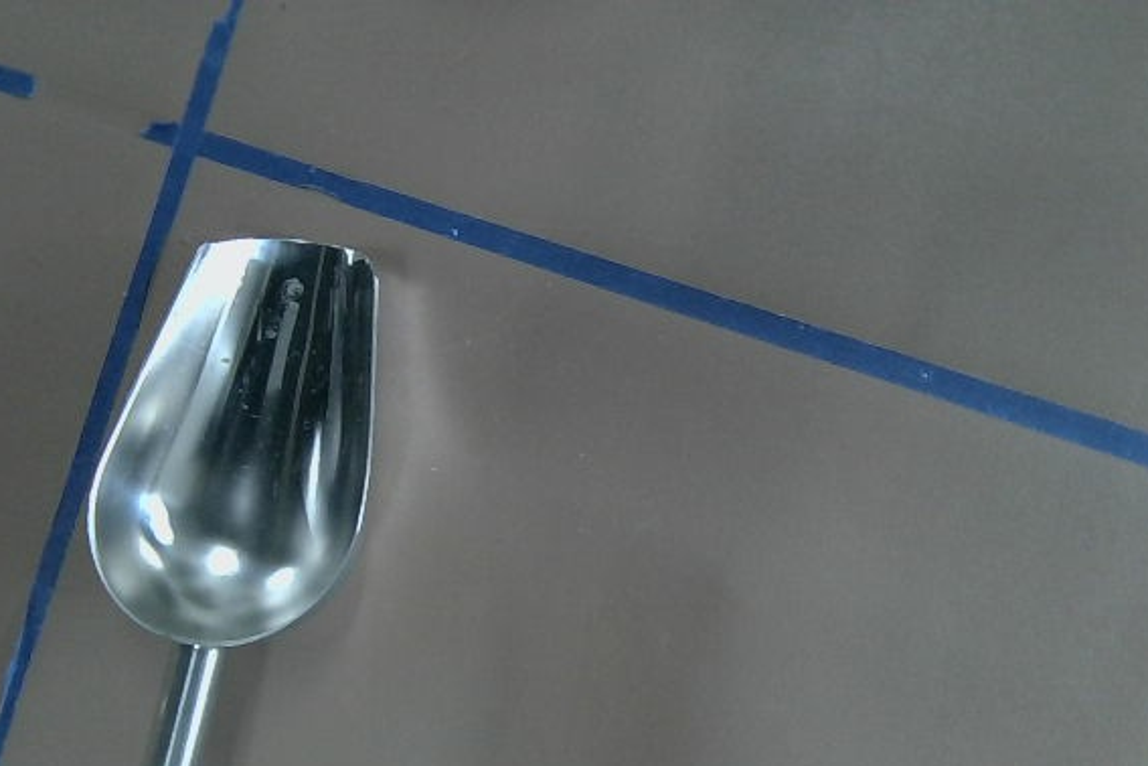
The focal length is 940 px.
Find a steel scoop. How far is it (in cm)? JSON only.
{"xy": [229, 491], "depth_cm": 33.1}
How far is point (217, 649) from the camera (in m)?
0.359
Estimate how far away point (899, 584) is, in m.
0.314
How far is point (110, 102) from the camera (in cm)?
36.7
